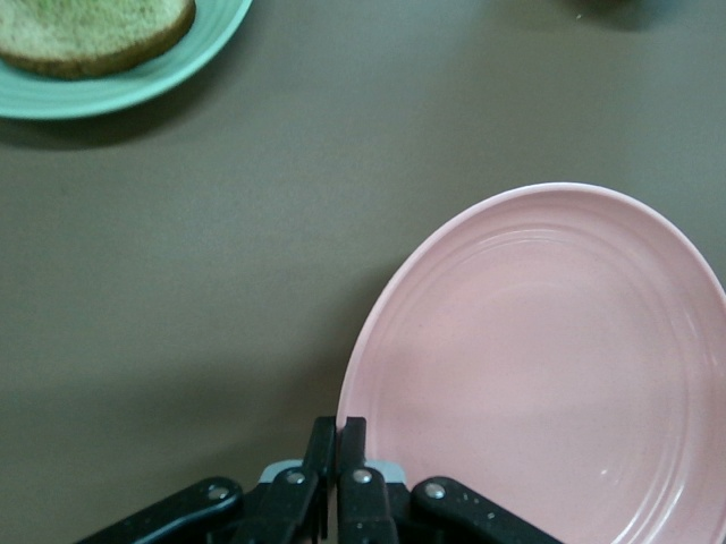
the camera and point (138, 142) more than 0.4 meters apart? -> Nope
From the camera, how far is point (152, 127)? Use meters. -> 0.213 meters
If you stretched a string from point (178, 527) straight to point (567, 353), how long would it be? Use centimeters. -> 16.2 centimeters
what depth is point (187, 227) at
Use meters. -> 0.214 meters
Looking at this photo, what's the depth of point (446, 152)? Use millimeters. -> 252 millimeters
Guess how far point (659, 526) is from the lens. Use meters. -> 0.191 meters
